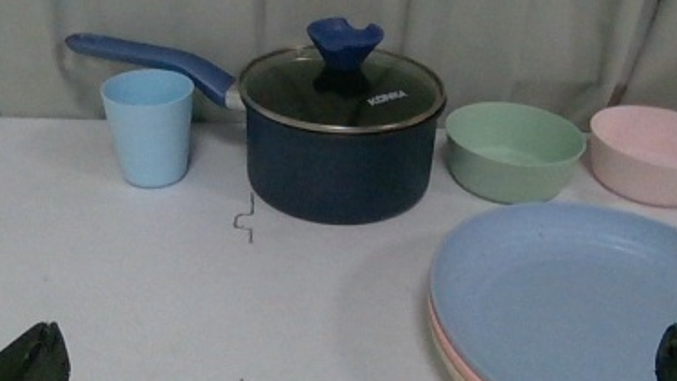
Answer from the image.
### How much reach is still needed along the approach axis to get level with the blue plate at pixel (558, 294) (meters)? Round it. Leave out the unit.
0.31

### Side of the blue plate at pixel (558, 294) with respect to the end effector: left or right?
right

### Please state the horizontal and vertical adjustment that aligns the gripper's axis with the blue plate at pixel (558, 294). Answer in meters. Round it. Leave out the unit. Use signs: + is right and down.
[0.18, 0.25]

